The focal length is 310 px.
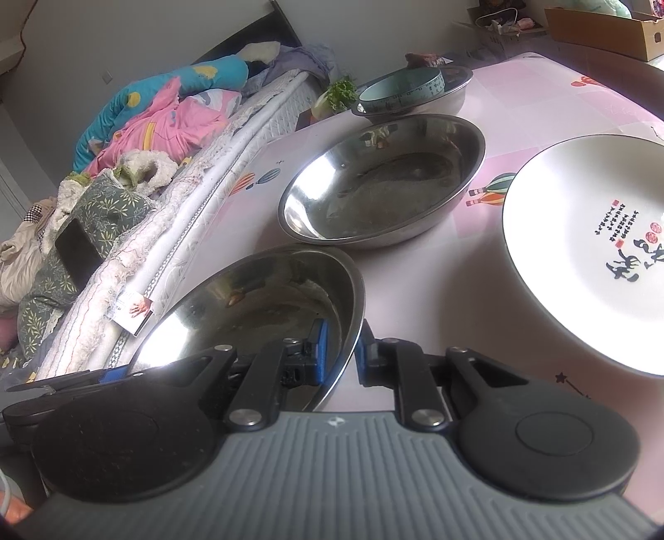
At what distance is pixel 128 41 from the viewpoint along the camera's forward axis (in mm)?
1486

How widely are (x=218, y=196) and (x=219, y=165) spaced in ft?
0.251

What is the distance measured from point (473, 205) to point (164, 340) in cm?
25.9

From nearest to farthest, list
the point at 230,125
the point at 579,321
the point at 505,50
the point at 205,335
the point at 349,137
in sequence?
1. the point at 579,321
2. the point at 205,335
3. the point at 349,137
4. the point at 230,125
5. the point at 505,50

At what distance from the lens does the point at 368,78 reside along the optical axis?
1714 millimetres

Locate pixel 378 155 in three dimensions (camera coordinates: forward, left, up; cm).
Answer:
(32.8, -4.5, 10.9)

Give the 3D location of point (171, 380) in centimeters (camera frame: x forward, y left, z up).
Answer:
(6.9, 4.4, -3.4)

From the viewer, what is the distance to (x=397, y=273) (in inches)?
8.48

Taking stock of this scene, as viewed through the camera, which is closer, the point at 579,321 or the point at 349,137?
the point at 579,321

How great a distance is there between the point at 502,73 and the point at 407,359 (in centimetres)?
51.1

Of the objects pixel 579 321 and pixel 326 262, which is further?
pixel 326 262

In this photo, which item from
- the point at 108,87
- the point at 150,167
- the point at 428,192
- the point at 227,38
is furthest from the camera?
the point at 108,87

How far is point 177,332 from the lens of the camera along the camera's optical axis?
207 millimetres

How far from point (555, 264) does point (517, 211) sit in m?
0.039

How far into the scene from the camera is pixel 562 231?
6.34 inches

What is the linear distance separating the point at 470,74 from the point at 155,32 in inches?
89.51

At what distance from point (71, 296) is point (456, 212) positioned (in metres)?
0.650

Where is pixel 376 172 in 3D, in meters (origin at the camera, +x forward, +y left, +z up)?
(0.322, -0.042, 0.087)

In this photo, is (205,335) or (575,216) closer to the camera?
(575,216)

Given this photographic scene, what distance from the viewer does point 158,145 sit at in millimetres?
741

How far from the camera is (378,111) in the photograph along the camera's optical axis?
0.338 metres

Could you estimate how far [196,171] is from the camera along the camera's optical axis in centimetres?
61.0

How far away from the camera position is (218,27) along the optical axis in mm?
1495
